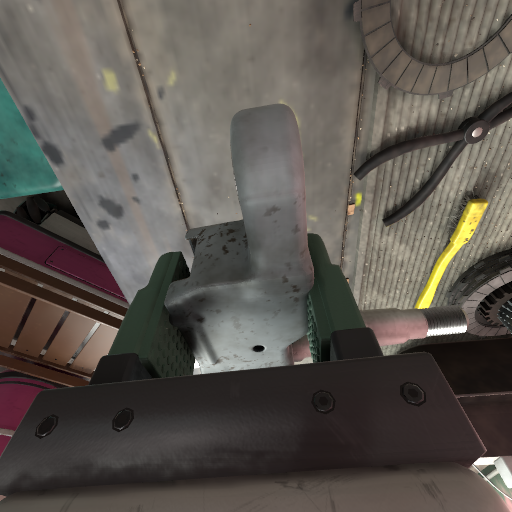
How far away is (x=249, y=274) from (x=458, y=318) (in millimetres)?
112

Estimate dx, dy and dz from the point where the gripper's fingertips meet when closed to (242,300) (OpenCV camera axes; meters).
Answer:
(0.001, 0.006, -0.038)

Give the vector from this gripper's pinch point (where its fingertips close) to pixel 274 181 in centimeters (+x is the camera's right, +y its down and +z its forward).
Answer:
(0.9, -2.7, -6.4)

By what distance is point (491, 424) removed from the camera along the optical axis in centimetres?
41.3

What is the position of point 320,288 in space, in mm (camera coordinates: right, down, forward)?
(21, 11, 90)

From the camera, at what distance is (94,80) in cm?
16.9

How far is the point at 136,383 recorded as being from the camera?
0.067 meters

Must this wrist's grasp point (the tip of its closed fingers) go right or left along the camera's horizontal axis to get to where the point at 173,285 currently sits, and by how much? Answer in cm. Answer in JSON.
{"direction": "left", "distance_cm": 2.4}

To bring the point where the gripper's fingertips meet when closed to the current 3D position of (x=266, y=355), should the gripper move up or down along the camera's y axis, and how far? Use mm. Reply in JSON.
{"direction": "down", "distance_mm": 33}

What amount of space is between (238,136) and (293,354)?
104mm

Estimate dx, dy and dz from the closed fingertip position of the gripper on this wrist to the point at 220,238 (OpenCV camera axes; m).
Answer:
(-0.008, -0.015, -0.026)

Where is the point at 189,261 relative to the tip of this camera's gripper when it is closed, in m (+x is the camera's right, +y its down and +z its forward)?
(-0.057, -0.004, 0.127)

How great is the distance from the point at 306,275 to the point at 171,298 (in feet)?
0.147

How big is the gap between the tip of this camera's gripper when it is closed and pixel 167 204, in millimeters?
123

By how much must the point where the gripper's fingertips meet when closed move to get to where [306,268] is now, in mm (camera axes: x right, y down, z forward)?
(20, -5, -47)

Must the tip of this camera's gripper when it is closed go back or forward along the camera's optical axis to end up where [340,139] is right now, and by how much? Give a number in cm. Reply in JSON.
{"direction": "forward", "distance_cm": 6.2}

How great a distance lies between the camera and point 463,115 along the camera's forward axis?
0.181m

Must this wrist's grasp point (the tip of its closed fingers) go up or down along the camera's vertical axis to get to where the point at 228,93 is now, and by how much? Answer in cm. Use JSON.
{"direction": "up", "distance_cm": 11.1}

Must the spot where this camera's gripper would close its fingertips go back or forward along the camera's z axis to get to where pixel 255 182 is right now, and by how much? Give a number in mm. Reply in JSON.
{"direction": "back", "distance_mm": 64}

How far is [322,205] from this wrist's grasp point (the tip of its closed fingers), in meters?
0.121
